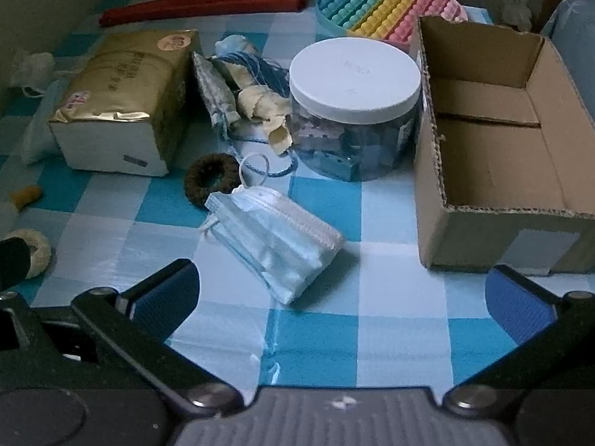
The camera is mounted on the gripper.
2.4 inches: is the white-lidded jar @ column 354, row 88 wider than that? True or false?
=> True
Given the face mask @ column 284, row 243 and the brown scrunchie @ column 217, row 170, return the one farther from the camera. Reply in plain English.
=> Between the face mask @ column 284, row 243 and the brown scrunchie @ column 217, row 170, the more distant from the lens is the brown scrunchie.
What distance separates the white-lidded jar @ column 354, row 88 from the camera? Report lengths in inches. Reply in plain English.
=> In this image, the depth of the white-lidded jar @ column 354, row 88 is roughly 11.9 inches.
